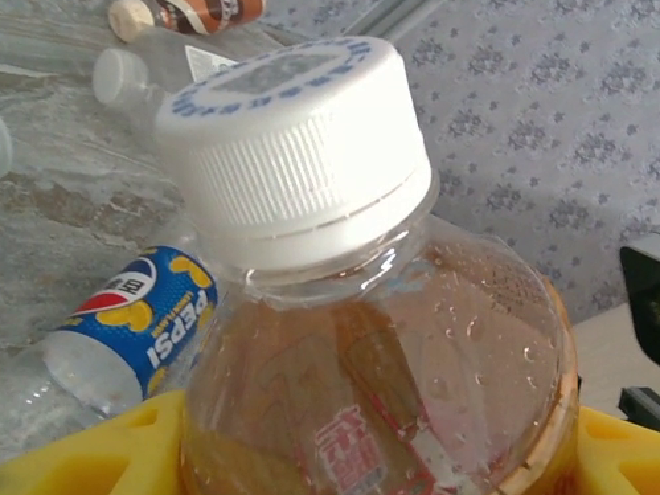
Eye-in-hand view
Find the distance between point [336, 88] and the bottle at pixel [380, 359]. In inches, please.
1.3 in
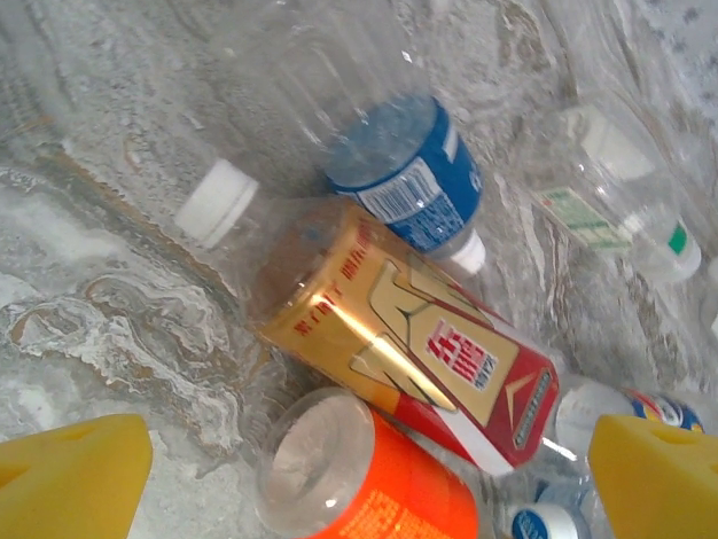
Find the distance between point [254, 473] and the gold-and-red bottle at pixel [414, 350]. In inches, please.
3.9 in
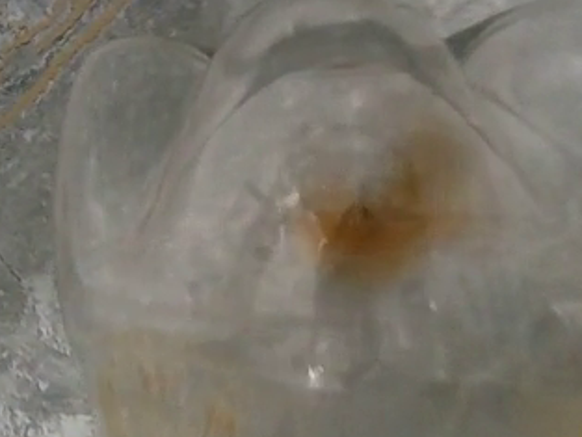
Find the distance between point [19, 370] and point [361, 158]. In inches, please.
2.8 in
